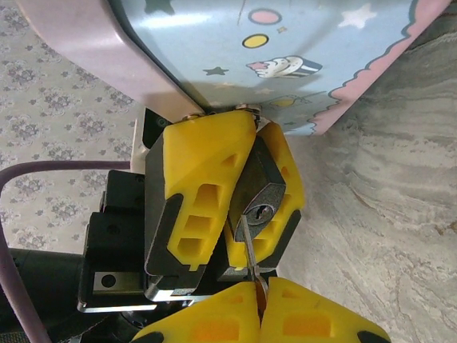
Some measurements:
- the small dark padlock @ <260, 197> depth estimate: 11 centimeters
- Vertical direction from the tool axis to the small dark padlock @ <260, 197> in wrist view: up
